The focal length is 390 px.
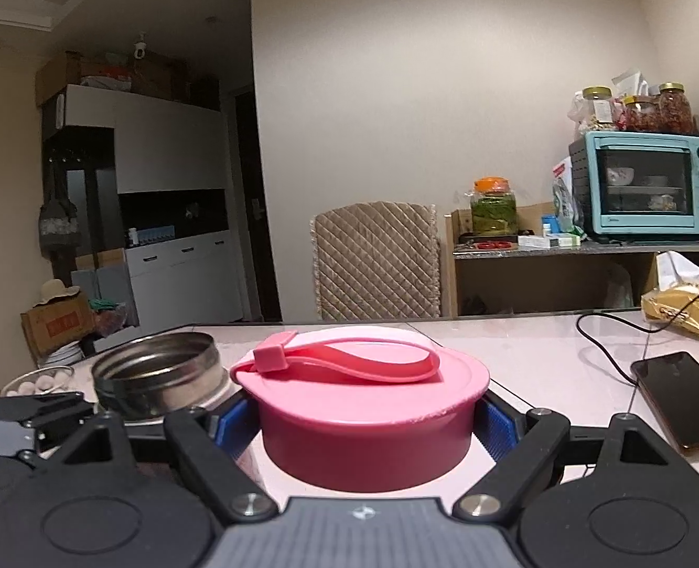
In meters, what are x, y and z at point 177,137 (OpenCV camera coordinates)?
(-1.270, -1.086, 2.539)

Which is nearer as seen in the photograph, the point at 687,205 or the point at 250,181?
the point at 687,205

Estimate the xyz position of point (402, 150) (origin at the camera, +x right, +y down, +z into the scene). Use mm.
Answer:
(184, -468, 1307)

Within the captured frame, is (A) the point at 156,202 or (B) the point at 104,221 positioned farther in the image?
(A) the point at 156,202

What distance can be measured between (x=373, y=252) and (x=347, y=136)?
461 millimetres

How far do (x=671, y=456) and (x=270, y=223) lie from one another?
1.560 m

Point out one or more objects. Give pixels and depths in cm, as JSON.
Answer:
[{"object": "green pickle jar", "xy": [494, 208], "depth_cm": 110.1}, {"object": "dark doorway", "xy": [254, 208], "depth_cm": 321.1}, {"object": "bench", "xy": [548, 355], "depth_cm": 41.0}, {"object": "quilted beige cover", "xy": [377, 260], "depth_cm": 125.5}, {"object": "turquoise toaster oven", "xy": [647, 187], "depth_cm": 83.8}]

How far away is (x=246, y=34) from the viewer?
7.520ft

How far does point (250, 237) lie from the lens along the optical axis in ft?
10.745

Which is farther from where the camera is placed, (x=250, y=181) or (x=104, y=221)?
(x=250, y=181)

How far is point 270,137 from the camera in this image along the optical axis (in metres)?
1.465

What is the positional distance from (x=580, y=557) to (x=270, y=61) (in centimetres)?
169.9

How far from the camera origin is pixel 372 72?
4.201ft

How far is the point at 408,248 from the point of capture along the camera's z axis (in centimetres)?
122.6

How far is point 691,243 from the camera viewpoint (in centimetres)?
76.8

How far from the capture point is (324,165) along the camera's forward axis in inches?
55.76

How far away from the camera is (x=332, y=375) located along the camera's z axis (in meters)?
0.125

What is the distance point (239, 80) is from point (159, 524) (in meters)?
3.466
